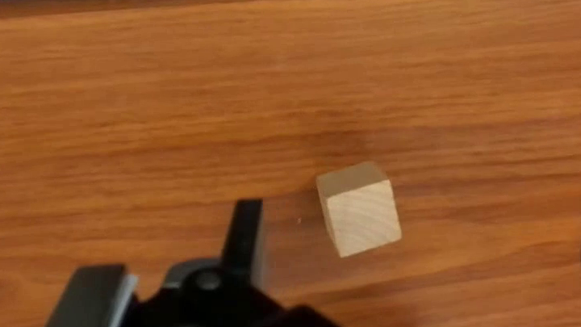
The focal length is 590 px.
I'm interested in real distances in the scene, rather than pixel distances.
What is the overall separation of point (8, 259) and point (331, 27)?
0.178 m

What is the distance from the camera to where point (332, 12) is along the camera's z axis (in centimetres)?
25.7

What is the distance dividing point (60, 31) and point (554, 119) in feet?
0.747

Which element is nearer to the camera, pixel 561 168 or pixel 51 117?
pixel 51 117

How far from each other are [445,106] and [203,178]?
11.7 centimetres

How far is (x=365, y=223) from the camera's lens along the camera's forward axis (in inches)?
8.47

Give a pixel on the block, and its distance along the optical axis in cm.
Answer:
[365,216], 21.5 cm

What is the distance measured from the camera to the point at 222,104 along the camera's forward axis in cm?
26.5

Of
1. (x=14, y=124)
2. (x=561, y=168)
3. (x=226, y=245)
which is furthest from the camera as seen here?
(x=561, y=168)

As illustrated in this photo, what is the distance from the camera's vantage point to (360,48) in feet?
0.861

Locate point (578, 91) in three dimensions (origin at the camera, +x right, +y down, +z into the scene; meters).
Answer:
(0.139, -0.035, 0.277)

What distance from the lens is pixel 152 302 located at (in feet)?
0.388

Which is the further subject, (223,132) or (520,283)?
(520,283)

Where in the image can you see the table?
(133,71)

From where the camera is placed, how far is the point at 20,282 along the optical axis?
0.279m

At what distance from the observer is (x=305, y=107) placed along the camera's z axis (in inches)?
10.55

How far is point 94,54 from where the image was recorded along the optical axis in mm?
254

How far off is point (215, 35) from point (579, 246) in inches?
8.40

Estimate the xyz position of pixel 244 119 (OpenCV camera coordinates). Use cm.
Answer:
(-2.1, -2.0, 26.7)
